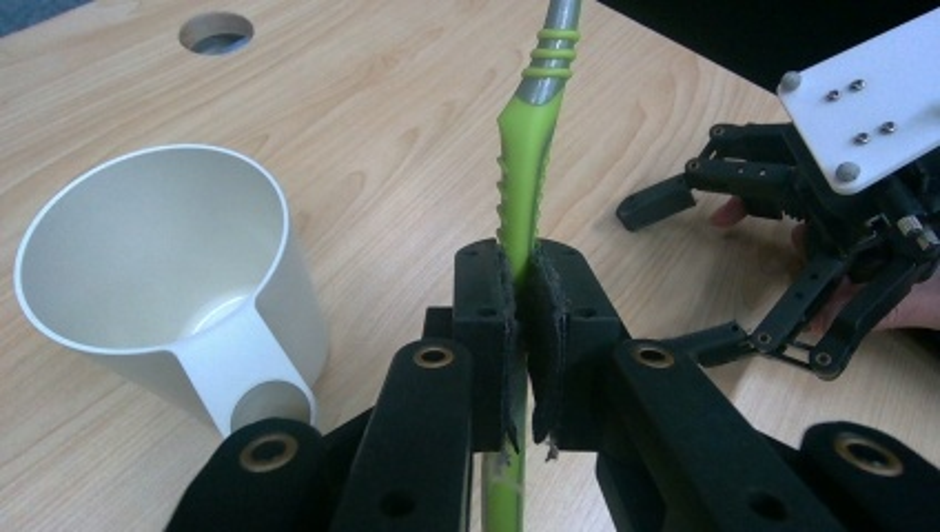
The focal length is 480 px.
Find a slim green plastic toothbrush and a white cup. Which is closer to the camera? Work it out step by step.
Slim green plastic toothbrush: pixel (526, 120), depth ~ 8.0 cm
White cup: pixel (165, 287), depth ~ 20.1 cm
Compare the depths: 8.0 < 20.1
Answer: slim green plastic toothbrush
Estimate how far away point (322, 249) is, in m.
0.258
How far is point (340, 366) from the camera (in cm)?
22.6
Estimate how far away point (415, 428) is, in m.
0.058
